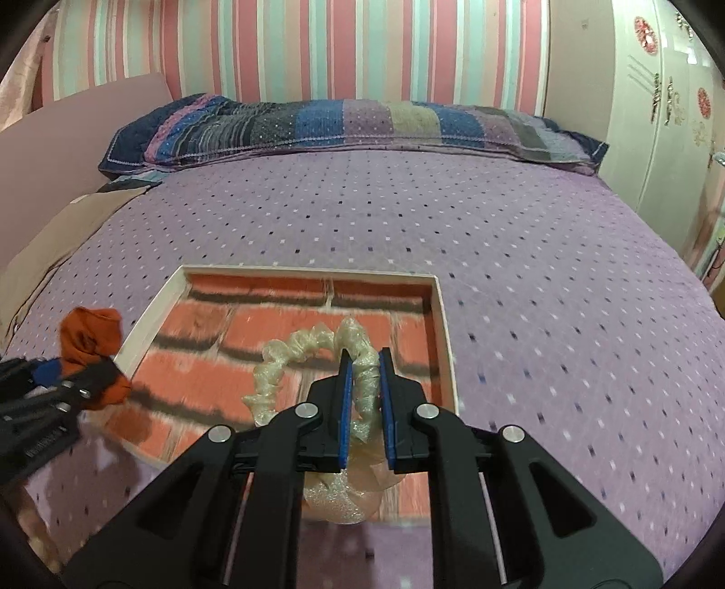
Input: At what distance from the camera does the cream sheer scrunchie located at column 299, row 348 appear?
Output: 12.9 centimetres.
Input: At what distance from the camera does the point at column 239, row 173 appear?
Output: 71.5 centimetres.
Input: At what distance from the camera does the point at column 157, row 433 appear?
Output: 18.5 centimetres.
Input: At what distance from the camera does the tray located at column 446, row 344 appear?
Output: 23.5 centimetres.
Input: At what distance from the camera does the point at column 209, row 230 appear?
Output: 46.4 centimetres.
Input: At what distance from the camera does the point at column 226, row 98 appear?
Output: 113.7 centimetres.
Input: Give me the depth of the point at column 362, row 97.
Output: 125.9 centimetres.
